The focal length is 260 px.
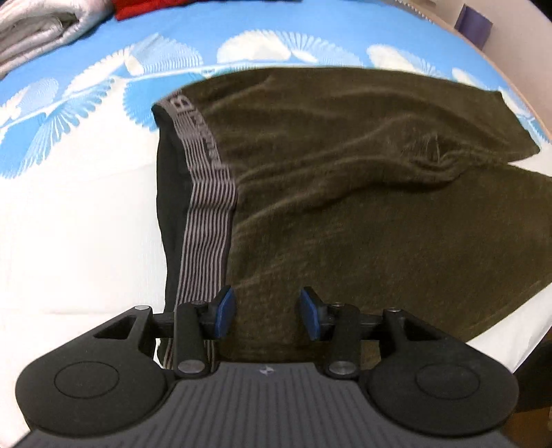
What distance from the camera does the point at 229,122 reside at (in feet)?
0.826

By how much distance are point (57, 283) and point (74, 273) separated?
0.084 ft

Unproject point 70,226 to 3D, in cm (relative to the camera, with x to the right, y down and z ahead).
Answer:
(-21.4, -0.3, 21.3)

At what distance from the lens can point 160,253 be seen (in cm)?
21.5

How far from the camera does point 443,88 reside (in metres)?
0.403

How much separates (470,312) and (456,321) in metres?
0.024

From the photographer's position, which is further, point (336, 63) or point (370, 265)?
point (336, 63)

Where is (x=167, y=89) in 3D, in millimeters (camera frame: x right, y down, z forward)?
(-148, -203, 310)

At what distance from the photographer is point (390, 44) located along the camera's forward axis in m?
0.478

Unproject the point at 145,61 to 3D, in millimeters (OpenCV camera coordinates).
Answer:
(-221, -298, 342)

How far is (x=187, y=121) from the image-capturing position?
0.762ft

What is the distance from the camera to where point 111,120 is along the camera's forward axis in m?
0.277

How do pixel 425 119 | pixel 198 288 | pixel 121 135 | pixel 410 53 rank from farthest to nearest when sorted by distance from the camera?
pixel 410 53, pixel 425 119, pixel 121 135, pixel 198 288

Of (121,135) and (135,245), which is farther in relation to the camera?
(121,135)

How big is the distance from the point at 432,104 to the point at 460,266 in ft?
0.981

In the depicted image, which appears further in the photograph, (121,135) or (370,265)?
(121,135)

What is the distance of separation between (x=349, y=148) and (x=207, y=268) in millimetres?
176

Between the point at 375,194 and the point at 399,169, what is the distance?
42 millimetres

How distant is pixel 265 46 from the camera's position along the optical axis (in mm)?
388

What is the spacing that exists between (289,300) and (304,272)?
0.081 feet

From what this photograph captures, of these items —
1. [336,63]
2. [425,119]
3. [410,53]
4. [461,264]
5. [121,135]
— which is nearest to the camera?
[461,264]

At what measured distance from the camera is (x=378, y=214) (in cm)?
22.3

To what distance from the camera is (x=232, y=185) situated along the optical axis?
0.638ft
